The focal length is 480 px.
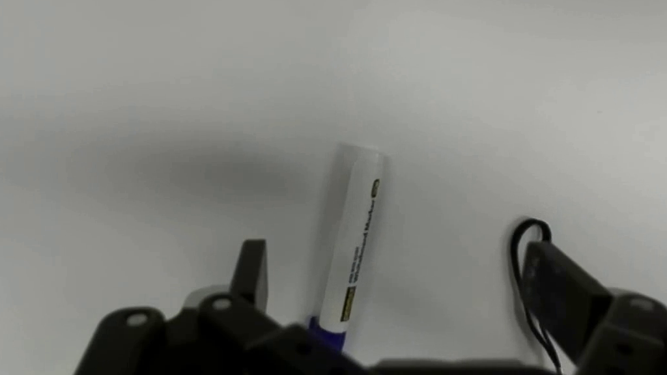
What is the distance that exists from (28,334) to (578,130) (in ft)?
0.993

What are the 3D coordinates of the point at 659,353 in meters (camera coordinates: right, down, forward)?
(0.061, 0.032, 0.093)

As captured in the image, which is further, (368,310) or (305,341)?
(368,310)

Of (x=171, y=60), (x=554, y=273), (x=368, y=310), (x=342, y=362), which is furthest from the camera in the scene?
(x=368, y=310)

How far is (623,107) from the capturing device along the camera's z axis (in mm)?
253

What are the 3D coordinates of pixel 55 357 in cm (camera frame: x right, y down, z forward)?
(-14.7, 9.0, 24.3)

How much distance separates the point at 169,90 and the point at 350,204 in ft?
0.333

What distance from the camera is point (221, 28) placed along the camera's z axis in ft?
0.720

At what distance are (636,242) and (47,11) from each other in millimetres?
319

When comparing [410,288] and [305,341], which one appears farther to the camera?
[410,288]

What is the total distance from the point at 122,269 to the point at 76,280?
2.4 cm

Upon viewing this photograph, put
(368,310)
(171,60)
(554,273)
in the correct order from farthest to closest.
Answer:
(368,310)
(171,60)
(554,273)

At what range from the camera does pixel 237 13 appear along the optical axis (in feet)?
0.719

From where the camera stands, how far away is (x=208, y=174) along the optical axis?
0.764ft

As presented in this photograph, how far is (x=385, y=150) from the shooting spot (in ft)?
0.794

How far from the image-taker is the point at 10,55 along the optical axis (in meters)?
0.210

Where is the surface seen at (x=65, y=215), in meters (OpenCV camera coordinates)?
(-0.132, 0.014, 0.228)

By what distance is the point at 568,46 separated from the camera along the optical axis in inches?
9.56

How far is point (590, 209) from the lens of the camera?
0.866ft

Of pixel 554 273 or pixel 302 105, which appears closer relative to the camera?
pixel 554 273

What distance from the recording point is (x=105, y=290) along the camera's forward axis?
239mm

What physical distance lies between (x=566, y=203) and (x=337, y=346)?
0.470 feet
